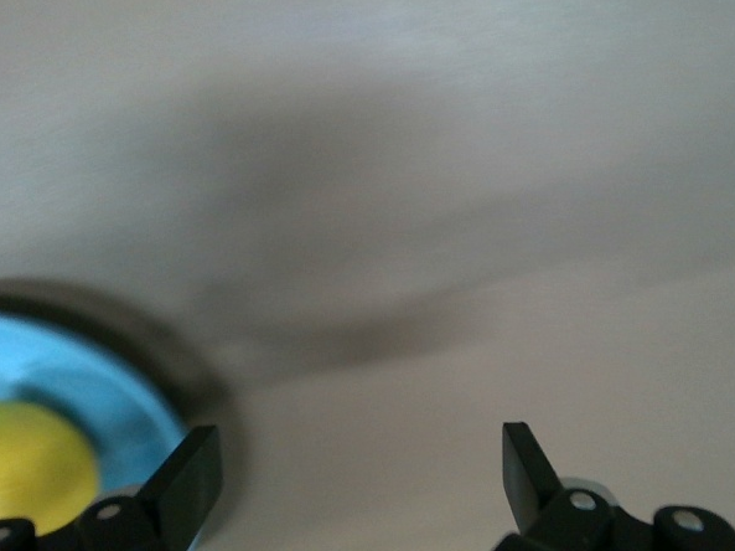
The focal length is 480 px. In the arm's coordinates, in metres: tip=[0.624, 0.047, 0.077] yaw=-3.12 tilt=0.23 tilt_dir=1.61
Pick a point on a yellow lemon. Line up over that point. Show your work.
Yellow lemon: at (46, 461)
Spot straight below the gripper: (370, 318)
Error right in the picture: about -0.152 m
Error up in the picture: about -0.054 m
Picture right, in the arm's axes = (cos(yaw), sin(yaw)) = (cos(-3.12), sin(-3.12)) = (-1.000, -0.022)
Picture up, in the arm's axes = (-sin(yaw), cos(yaw)) = (0.022, -1.000)
Move = error right * picture right + error up * picture up = -0.152 * (-1.000, -0.022) + (-0.054) * (0.022, -1.000) = (0.151, 0.057) m
Goal = tip + move = (0.624, 0.047) + (0.151, 0.057) = (0.775, 0.104) m
Length of the move = sqrt(0.151^2 + 0.057^2) = 0.161 m
Lined up before the move (within 0.02 m)? 0.161 >= 0.02, so no
